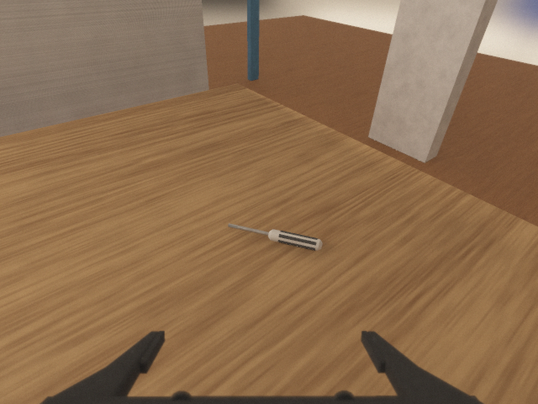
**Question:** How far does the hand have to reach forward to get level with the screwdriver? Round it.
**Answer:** 17 centimeters in the pointing direction.

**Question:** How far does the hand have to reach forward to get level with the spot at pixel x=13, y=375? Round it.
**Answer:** 8 centimeters in the pointing direction.

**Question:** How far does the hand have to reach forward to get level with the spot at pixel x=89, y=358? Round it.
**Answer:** 9 centimeters in the pointing direction.

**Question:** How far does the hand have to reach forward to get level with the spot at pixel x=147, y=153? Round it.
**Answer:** 31 centimeters in the pointing direction.

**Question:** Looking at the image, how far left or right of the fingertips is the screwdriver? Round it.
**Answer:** Roughly 2 centimeters to the right for the screwdriver.

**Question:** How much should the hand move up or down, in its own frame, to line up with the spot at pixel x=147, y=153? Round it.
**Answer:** Shift 7 centimeters up to line up.

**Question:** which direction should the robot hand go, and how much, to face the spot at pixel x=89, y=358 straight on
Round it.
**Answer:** Go 11 centimeters to the left and 6 centimeters down.

